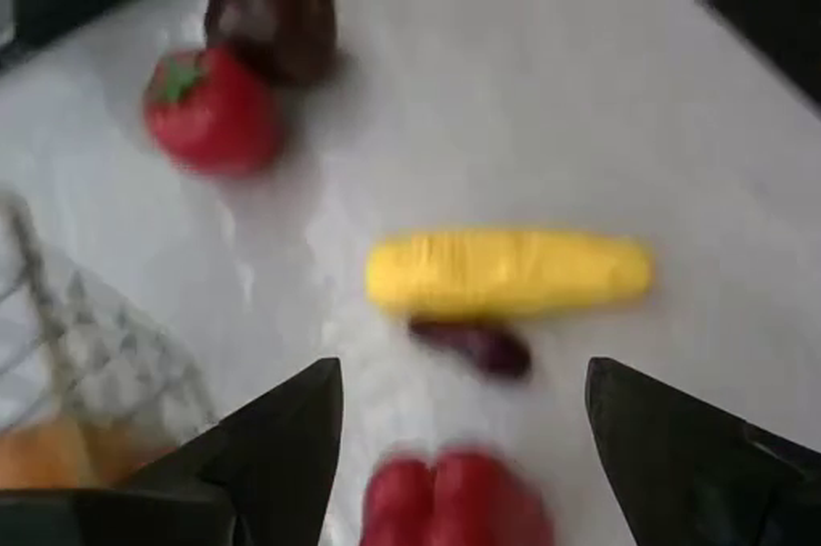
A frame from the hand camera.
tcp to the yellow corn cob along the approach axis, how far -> The forward distance from the fingertips along the gripper's axis to the yellow corn cob is 0.10 metres.
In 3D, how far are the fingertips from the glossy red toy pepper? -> Right now, the glossy red toy pepper is 0.05 metres from the gripper tips.
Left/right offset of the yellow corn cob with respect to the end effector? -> Taken left-right from the claw, the yellow corn cob is located 0.03 metres right.
